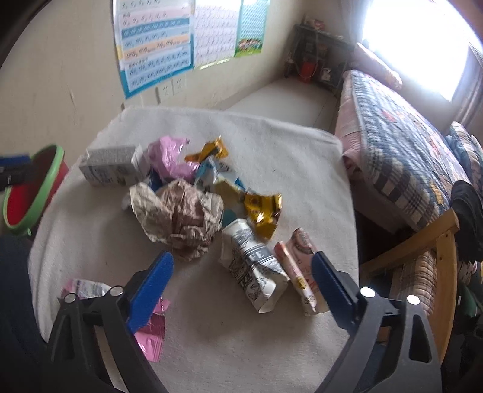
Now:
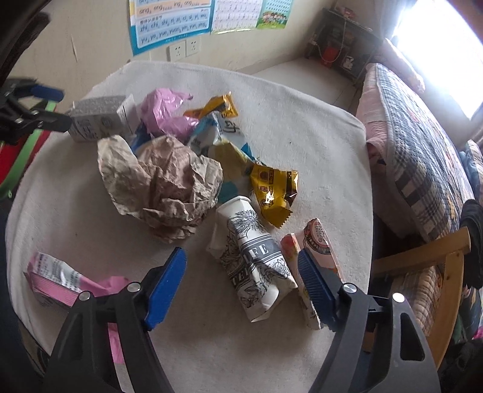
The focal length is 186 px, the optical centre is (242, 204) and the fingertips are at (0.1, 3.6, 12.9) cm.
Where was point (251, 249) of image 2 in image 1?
[250, 255]
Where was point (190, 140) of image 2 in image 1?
[195, 181]
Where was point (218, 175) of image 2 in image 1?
[220, 205]
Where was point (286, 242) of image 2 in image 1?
[277, 249]
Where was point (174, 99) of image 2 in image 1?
[175, 146]
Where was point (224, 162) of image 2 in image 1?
[223, 195]
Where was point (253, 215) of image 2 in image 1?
[249, 231]
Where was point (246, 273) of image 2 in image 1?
[250, 274]
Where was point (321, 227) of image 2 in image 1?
[304, 234]
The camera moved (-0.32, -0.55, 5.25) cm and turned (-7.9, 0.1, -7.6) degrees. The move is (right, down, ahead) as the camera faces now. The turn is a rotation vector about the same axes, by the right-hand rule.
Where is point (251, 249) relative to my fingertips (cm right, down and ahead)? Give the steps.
Same point in image 1: (250, 255)
Lens distortion: small
With the camera's turn undone = (250, 255) rotated by (7.9, -0.1, 7.6) degrees = (245, 229)
Parallax in y = 229 - 249 = -20 px
Pixels from centre = 229 - 204 = 25 px
Depth = (focal length * move down - pixels from centre * move ahead) / parallax = (186 * (-0.55) - 25 * 5.25) / (-20) = (-102.3 - 131.25) / (-20) = -233.55 / (-20) = 11.7 cm
Right of the camera = (x - centre x) * depth / focal length = (251 - 242) * 11.7 / 186 = 0.6 cm
Down from the camera = (y - centre y) * depth / focal length = (249 - 204) * 11.7 / 186 = 2.8 cm
Offset = (right, down, depth) - fingertips = (0.6, 2.8, 11.7) - (0.1, 3.6, 12.9) = (0.5, -0.8, -1.2) cm
Between the fingers? maybe
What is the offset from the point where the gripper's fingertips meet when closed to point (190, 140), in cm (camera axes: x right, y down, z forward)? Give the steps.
Same point in image 1: (195, 181)
Lens distortion: small
With the camera's turn undone = (195, 181) rotated by (7.9, -0.1, 7.6) degrees = (199, 148)
Parallax in x = 199 - 190 = 9 px, too small to triangulate
Depth: about 15.4 cm
Right of the camera: about -4.6 cm
Down from the camera: about -5.7 cm
Offset = (right, down, depth) - fingertips = (-4.6, -5.7, 15.4) - (0.1, 3.6, 12.9) = (-4.7, -9.3, 2.5) cm
Between the fingers? no
